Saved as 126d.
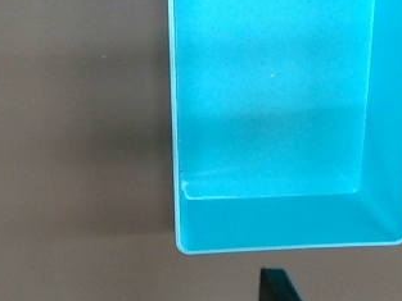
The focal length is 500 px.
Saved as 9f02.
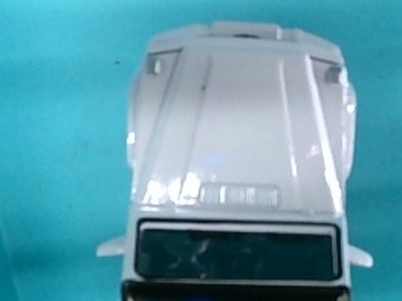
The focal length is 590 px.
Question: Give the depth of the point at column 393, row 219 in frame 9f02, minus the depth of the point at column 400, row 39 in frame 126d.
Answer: -275 millimeters.

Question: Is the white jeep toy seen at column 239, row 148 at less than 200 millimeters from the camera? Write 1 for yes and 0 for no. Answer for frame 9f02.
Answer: 1

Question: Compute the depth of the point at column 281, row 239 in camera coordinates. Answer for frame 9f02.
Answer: 124 millimeters.

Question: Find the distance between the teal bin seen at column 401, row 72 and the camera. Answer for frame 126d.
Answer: 515 millimeters.

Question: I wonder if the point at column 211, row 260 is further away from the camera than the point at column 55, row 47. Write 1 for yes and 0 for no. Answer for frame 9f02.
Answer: 0

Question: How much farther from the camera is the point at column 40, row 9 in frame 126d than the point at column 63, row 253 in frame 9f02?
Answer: 269 millimeters.

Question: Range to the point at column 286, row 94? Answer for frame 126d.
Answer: 578 millimeters.

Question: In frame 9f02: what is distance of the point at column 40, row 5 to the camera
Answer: 211 millimeters.

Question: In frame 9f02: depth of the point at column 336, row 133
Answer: 127 millimeters.

